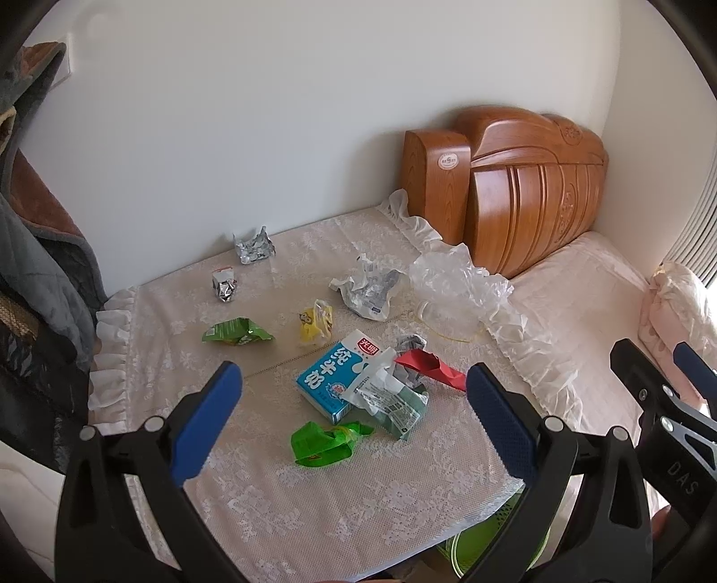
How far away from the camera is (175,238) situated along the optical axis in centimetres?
45.9

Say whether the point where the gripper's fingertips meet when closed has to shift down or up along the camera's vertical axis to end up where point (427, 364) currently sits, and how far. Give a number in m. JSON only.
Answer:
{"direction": "down", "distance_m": 0.049}

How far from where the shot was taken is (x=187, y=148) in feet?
1.19

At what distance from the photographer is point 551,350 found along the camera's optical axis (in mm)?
349

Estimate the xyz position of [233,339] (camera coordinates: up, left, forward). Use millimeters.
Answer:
(-67, 169, 359)

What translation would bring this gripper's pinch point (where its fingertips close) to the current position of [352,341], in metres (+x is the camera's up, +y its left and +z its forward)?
(-0.027, 0.001, 0.212)

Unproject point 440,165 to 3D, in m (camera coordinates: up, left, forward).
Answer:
(0.257, -0.176, 0.500)

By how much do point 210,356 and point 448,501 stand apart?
0.38 meters

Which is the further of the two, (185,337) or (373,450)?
(185,337)

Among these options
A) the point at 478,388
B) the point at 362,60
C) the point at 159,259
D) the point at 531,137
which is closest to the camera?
the point at 478,388

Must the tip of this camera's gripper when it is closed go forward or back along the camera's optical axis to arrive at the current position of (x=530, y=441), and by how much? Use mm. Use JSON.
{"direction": "back", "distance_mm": 72}

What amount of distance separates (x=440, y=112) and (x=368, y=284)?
0.46m

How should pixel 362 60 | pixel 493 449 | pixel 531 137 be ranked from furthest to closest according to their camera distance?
pixel 531 137
pixel 362 60
pixel 493 449

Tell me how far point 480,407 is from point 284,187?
0.52 meters

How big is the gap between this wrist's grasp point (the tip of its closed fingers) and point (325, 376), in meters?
0.19

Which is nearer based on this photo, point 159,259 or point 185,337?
point 185,337

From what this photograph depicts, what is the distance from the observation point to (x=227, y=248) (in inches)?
20.82

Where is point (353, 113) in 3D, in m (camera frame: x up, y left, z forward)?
(0.344, -0.001, 0.455)

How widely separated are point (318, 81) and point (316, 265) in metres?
0.34

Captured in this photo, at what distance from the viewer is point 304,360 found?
36.7 centimetres

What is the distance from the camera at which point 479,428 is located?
298 mm

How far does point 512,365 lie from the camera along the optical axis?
0.35 m

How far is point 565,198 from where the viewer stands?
77.6 centimetres

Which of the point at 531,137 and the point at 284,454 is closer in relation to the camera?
the point at 284,454

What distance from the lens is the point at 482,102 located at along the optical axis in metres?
0.53

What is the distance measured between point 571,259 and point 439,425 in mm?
1182

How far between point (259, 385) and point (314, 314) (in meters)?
0.12
